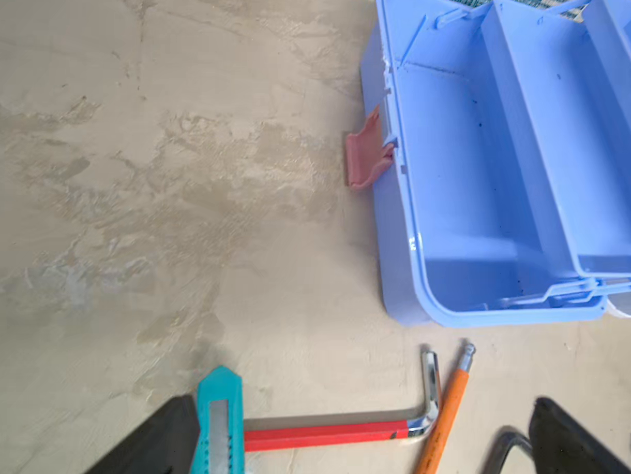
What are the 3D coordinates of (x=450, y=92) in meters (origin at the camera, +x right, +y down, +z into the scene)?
(0.147, -0.147, 0.355)

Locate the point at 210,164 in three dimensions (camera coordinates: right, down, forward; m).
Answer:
(-0.079, -0.052, 0.278)

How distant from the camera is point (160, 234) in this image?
0.835 feet

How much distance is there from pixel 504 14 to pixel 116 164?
0.334 metres

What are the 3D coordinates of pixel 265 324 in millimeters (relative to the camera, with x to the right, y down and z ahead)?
(-32, 55, 247)

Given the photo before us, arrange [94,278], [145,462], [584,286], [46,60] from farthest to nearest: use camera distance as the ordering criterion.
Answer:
1. [46,60]
2. [94,278]
3. [584,286]
4. [145,462]

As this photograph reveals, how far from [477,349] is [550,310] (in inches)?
2.98

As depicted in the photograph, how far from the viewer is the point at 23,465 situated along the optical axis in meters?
0.204

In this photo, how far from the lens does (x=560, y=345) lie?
0.284 meters

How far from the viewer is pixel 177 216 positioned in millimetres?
261

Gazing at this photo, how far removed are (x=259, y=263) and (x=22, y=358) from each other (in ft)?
0.446

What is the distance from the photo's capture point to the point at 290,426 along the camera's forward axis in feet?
0.754

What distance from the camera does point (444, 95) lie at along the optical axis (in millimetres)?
351

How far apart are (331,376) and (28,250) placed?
0.202m

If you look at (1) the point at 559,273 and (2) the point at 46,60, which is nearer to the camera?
(1) the point at 559,273

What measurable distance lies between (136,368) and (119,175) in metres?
0.123

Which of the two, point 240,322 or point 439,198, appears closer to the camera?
point 240,322

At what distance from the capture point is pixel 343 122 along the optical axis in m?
0.317

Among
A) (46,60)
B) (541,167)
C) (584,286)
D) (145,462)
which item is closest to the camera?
(145,462)

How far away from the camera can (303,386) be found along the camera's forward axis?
0.239m

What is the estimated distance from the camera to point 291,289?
258mm

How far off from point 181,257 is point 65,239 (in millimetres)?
68
